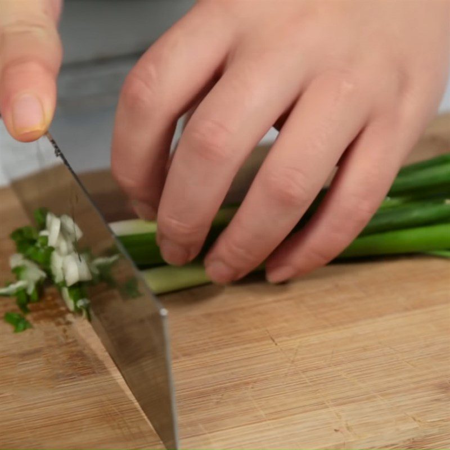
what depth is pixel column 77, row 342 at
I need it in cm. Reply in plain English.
It's roughly 39.5 cm from the lens.

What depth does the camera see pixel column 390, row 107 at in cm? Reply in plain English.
Approximately 40.0 cm.

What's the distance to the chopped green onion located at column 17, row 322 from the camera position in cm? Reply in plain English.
The depth is 40.2 cm.

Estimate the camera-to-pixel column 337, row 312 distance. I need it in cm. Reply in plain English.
Around 41.0 cm.

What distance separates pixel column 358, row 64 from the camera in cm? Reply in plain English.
It's about 39.3 cm away.

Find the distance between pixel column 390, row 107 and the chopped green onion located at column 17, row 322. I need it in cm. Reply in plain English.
Roughly 17.2 cm.

